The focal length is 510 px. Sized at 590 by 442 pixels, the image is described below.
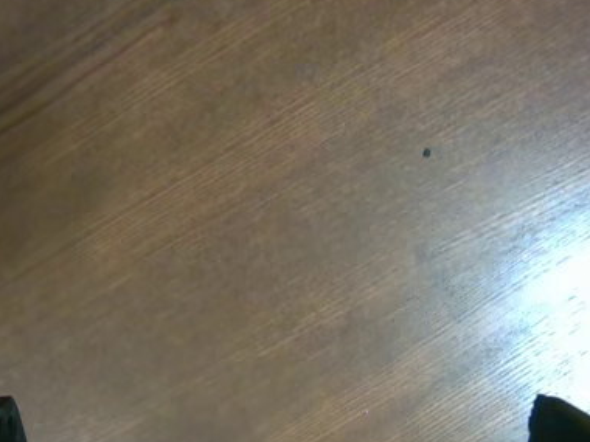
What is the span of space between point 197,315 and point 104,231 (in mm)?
70

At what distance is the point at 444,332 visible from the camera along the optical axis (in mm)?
286

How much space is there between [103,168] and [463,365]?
230 mm

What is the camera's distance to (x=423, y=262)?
0.283 m

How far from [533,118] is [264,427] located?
0.227 m

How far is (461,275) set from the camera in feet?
0.933

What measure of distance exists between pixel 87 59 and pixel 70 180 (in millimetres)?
67

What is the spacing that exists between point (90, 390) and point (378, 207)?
7.66 inches

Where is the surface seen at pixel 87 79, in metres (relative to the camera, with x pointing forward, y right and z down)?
(0.272, -0.114, -0.077)

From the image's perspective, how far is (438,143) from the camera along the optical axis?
28.0 cm

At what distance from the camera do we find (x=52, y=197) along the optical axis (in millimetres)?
275

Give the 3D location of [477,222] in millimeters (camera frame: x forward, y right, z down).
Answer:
(283, 100, 1)

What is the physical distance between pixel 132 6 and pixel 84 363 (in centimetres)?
20.1

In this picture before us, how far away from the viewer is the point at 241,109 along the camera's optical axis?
27.6 cm

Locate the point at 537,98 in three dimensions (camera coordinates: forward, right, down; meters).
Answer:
(0.281, 0.130, -0.066)

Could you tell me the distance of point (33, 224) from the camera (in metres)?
0.275

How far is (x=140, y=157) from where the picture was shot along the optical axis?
27.5 centimetres

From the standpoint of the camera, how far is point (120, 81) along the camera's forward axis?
27.3cm
